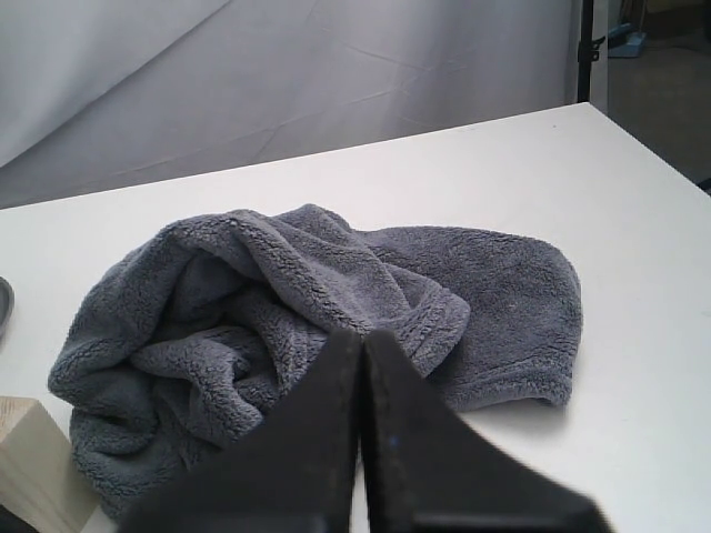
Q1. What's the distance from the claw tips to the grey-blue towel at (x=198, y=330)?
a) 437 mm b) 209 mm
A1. b)

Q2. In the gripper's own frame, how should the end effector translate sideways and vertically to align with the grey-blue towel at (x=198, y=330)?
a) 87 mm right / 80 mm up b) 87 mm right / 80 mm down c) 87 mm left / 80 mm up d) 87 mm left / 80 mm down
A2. d)

